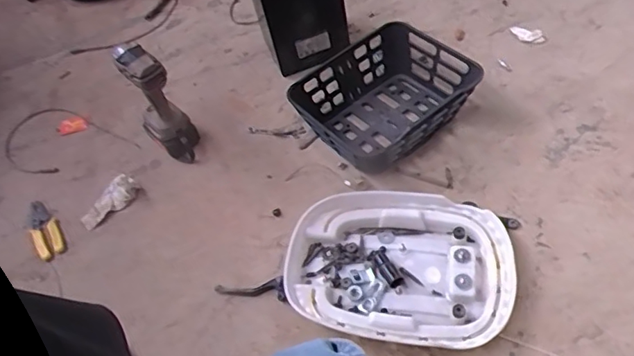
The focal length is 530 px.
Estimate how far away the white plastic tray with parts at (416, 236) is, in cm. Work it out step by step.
Edges: (286, 252), (517, 286)
Actual size parallel to the image plane ≈ 38.4 cm
Apparent size = √((517 − 286)² + (286 − 252)²) = 233 px
Distance from the camera = focal length × actual size ÷ apparent size = 530 × 38.4 ÷ 233 = 87.3 cm
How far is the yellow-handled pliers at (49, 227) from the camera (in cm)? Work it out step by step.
Edges: (33, 201), (52, 258)
Actual size parallel to the image plane ≈ 11.4 cm
Apparent size = √((52 − 33)² + (258 − 201)²) = 60 px
Distance from the camera = focal length × actual size ÷ apparent size = 530 × 11.4 ÷ 60 = 100.7 cm
